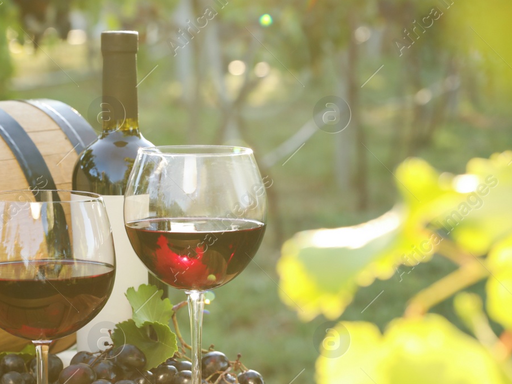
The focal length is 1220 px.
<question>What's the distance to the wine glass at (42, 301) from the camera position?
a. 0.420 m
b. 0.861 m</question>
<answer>b</answer>
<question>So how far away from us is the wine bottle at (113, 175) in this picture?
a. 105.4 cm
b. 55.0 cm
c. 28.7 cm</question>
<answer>a</answer>
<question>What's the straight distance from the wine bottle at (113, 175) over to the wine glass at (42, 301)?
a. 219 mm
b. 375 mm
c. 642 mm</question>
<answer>a</answer>
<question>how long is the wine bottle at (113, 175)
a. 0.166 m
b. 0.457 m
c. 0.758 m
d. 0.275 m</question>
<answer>d</answer>
